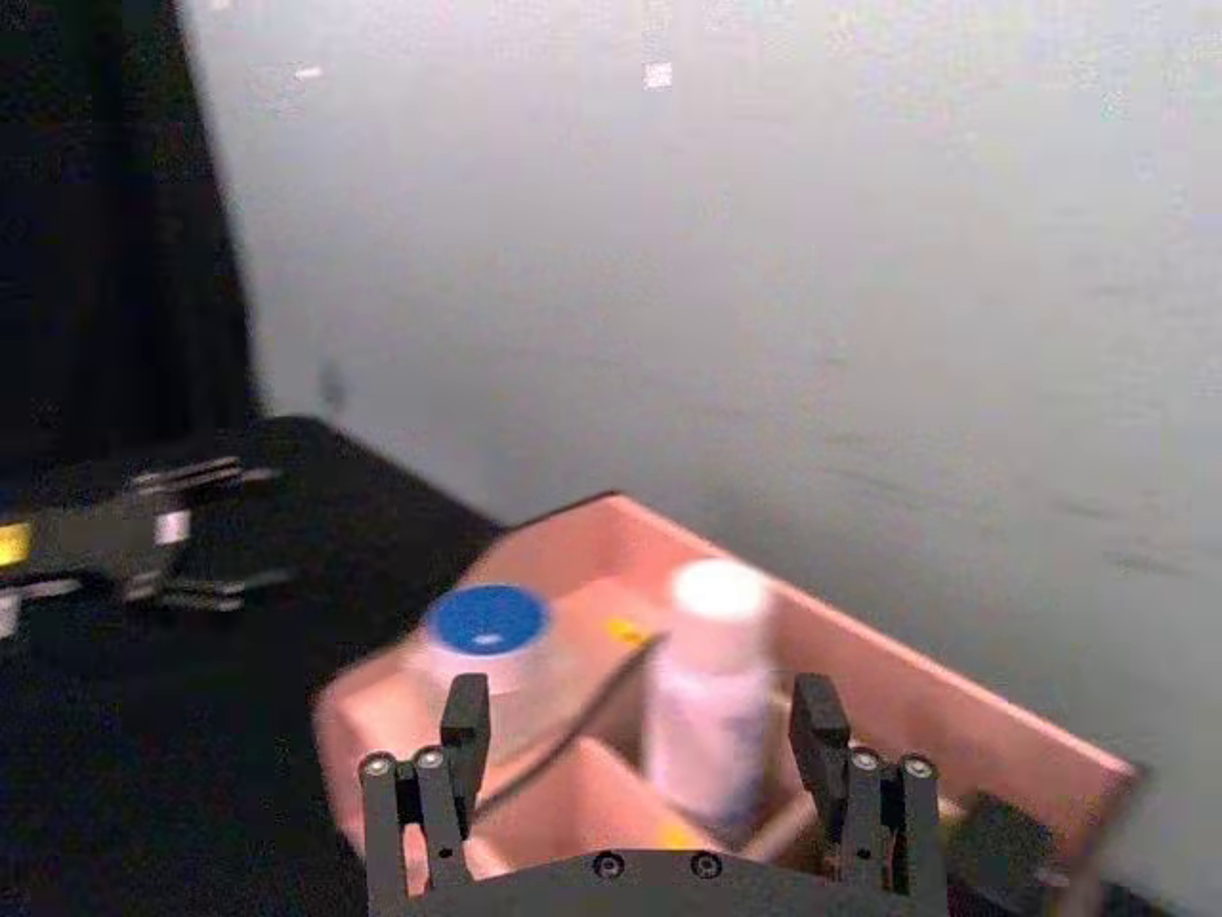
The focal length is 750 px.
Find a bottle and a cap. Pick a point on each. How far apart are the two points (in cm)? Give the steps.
Bottle: pixel (711, 673), depth: about 25.7 cm
Cap: pixel (722, 600), depth: about 25.2 cm
Offset in the image plane: about 2.6 cm
Depth offset = 25.7 - 25.2 = 0.5 cm
Distance = sqrt(offset in the image plane^2 + depth offset^2) = sqrt(2.6^2 + 0.5^2) = 2.6 cm
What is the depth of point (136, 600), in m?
0.367
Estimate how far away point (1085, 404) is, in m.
0.324
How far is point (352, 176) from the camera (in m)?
0.696
